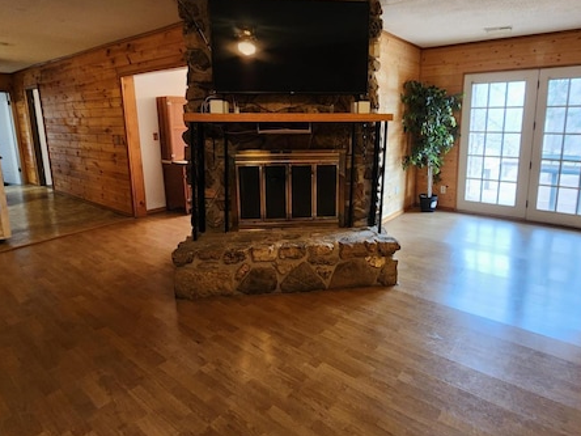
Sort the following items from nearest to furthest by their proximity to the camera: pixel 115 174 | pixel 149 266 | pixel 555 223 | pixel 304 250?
pixel 304 250 < pixel 149 266 < pixel 555 223 < pixel 115 174

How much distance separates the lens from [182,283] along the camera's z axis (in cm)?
269

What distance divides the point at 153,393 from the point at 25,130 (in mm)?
7614

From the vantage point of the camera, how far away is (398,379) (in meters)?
1.81

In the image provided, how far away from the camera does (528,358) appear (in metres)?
1.88

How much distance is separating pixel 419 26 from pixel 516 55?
140 cm

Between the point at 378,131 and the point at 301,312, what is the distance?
1.60 m

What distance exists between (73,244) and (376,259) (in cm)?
324

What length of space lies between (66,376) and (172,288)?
945 mm

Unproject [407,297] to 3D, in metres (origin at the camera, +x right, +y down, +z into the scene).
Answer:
(0.88, 0.58, 2.56)

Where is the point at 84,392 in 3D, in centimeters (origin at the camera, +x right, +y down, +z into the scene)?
(-99, 83, 190)

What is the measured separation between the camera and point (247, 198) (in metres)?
3.02

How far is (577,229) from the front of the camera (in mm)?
3808

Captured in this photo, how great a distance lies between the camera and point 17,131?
7.45 m

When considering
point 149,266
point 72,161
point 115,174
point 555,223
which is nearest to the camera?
point 149,266

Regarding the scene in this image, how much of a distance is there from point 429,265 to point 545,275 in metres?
0.92

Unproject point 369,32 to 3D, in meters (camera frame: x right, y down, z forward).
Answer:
(0.68, -1.58, 2.70)

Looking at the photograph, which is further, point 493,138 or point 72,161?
point 72,161

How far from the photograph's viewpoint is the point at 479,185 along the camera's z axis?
4.52 meters

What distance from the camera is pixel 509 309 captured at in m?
2.31

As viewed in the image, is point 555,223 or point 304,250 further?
point 555,223

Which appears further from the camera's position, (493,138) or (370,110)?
(493,138)

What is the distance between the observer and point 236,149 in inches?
116
